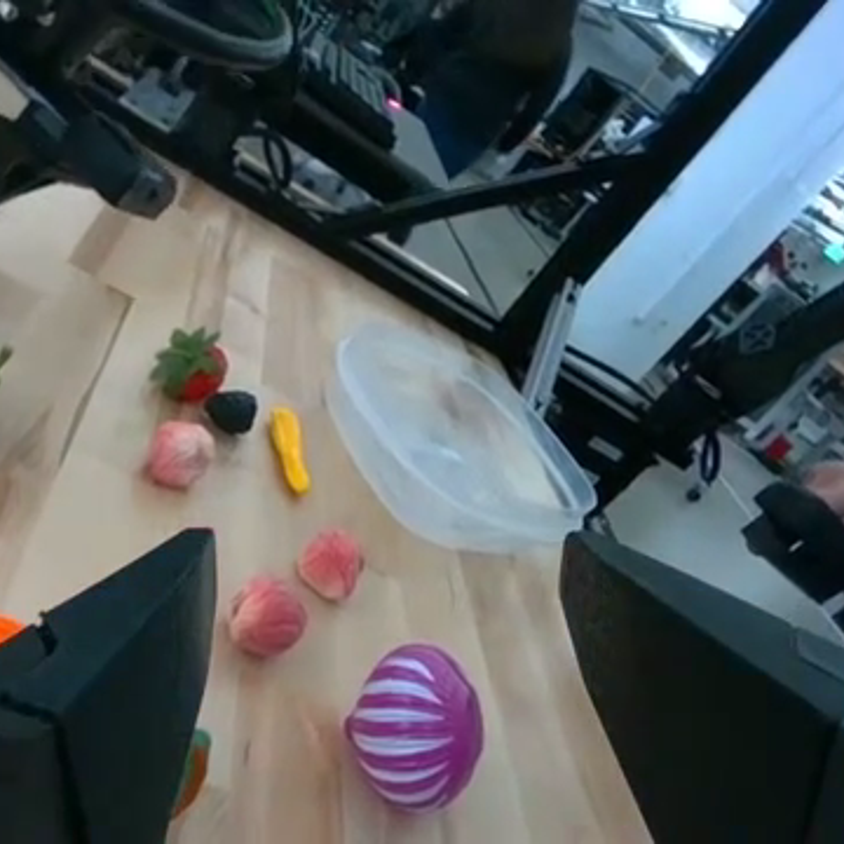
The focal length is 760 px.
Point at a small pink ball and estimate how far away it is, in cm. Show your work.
Position in the image: (179, 460)
Edge pixels: (173, 485), (188, 422)
Apparent span = √((188 − 173)² + (485 − 422)²) = 65 px
Physical span ≈ 2.9 cm
Distance from the camera = focal length × physical span ÷ apparent span = 760 × 2.9 ÷ 65 = 33.9 cm
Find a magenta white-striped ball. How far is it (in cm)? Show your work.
Position in the image: (413, 727)
Edge pixels: (377, 666), (458, 793)
Apparent span = √((458 − 377)² + (793 − 666)²) = 151 px
Physical span ≈ 5.1 cm
Distance from the camera = focal length × physical span ÷ apparent span = 760 × 5.1 ÷ 151 = 25.7 cm
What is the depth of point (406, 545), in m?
0.42
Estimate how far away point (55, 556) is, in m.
0.27
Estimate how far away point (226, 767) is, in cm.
25.3
